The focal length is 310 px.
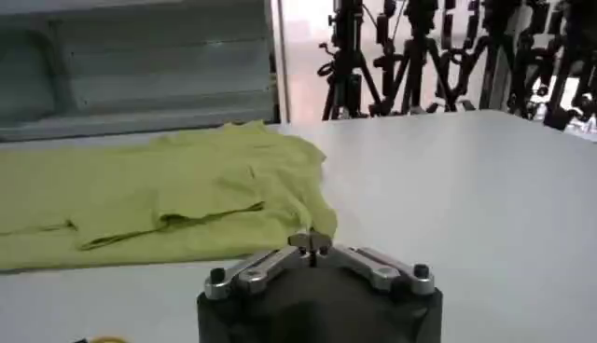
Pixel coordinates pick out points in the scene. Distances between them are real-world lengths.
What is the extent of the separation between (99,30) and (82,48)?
0.359ft

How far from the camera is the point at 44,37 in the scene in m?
1.220

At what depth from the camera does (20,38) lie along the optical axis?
1.134 meters

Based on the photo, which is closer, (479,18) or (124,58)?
(124,58)

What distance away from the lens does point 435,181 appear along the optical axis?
16.12 inches

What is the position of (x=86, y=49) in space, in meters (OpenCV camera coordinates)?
(-0.882, -0.521, 1.247)

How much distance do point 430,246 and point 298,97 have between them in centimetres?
122.7

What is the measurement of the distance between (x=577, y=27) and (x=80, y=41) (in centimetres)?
186.5

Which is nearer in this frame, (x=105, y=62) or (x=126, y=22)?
(x=105, y=62)

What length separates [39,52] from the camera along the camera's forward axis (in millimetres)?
1205

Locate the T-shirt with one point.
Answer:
[149,192]

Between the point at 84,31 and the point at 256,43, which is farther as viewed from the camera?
the point at 84,31

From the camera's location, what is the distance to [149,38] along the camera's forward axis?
124.6 cm

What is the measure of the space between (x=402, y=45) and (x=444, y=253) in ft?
3.305

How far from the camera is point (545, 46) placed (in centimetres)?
111.8

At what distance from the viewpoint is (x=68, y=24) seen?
3.987 feet

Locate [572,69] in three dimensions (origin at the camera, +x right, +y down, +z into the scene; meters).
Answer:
(0.951, -0.380, 1.077)

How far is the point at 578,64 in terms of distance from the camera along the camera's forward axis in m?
1.052
